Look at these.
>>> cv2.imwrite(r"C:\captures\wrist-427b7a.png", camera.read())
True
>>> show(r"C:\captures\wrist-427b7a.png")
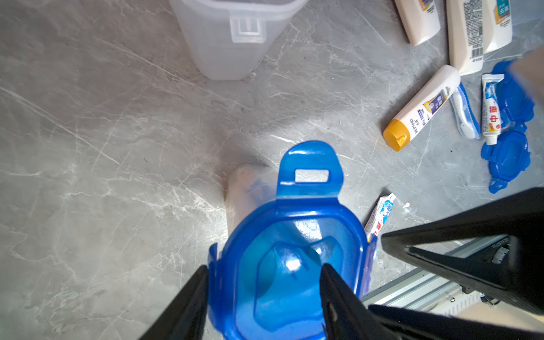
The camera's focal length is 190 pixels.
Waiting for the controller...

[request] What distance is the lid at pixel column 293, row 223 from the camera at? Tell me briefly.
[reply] The camera is 9.0 cm from the lid at pixel column 293, row 223.
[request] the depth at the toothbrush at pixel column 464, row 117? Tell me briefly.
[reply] Estimated at 29.0 cm.
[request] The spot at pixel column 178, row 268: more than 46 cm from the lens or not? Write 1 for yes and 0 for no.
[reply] 0
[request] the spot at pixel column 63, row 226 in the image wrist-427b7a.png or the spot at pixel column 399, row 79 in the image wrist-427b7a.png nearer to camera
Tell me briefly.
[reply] Closer: the spot at pixel column 63, row 226 in the image wrist-427b7a.png
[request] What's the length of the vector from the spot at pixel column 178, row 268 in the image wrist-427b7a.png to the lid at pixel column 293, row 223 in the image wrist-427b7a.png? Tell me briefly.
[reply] Estimated: 20.3 cm.
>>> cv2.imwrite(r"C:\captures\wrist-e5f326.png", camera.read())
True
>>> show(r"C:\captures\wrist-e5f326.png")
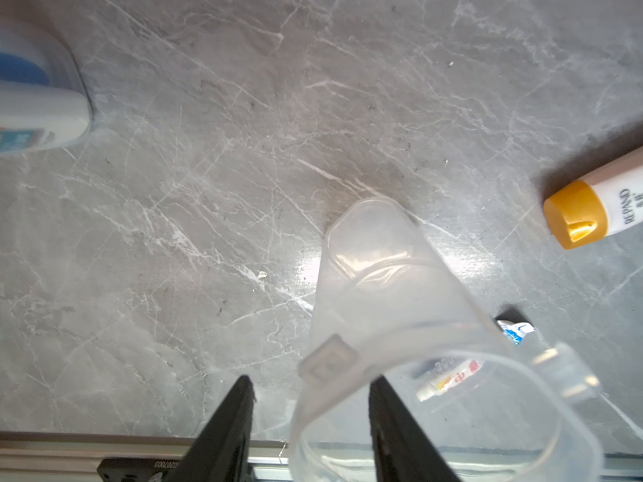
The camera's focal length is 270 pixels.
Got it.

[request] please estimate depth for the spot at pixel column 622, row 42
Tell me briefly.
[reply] Estimated at 15.0 cm.
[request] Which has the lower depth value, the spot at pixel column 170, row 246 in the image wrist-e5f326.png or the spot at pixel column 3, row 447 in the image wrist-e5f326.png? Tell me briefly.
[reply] The spot at pixel column 170, row 246 in the image wrist-e5f326.png is nearer the lens.
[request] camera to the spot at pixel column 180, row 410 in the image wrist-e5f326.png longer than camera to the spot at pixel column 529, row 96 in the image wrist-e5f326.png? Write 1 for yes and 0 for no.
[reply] 1
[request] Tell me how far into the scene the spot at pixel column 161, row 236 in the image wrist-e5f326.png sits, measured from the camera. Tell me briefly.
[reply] Maybe 20.9 cm.
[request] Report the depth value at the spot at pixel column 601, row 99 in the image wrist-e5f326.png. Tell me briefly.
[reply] It's about 16.1 cm away.
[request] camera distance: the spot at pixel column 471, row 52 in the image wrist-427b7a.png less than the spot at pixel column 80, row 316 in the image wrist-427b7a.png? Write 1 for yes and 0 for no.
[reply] 0
